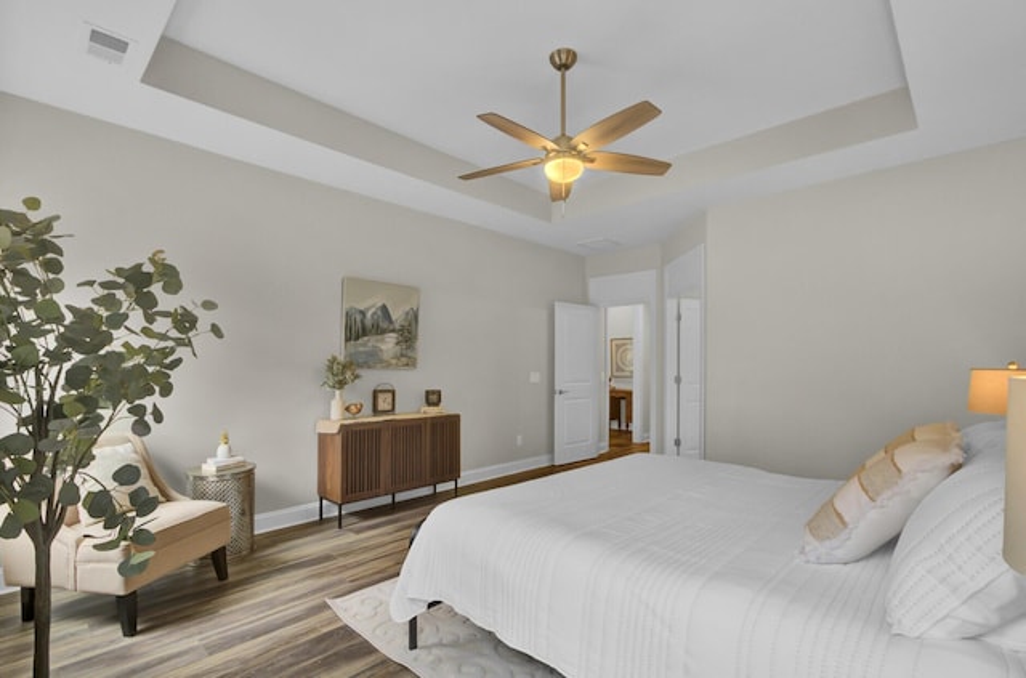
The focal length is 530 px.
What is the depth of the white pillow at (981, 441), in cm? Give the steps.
Edges: (963, 445), (1005, 434)
Physical size ≈ 15.9 cm
Apparent size = √((1005 - 963)² + (445 - 434)²) = 43 px
Depth = focal length × physical size / apparent size = 530 × 15.9 / 43 = 196.0 cm
